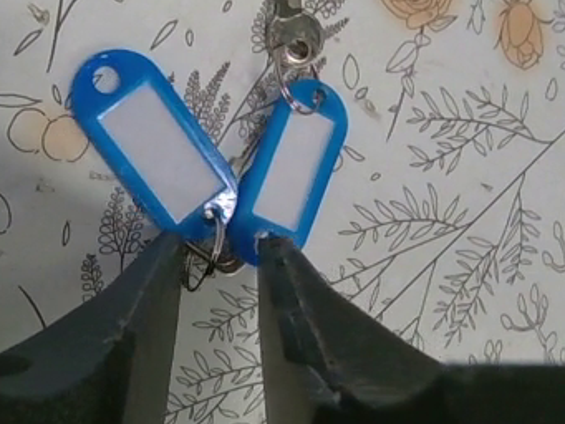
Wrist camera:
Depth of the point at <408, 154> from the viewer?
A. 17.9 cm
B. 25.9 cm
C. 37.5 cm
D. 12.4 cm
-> A. 17.9 cm
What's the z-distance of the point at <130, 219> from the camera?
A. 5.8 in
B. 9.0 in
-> A. 5.8 in
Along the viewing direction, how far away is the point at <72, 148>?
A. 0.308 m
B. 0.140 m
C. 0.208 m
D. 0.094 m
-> B. 0.140 m
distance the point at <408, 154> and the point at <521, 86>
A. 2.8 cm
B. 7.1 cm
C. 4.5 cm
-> C. 4.5 cm
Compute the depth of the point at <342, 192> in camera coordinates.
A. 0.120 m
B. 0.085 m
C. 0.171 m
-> C. 0.171 m
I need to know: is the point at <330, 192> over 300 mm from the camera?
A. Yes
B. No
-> B. No
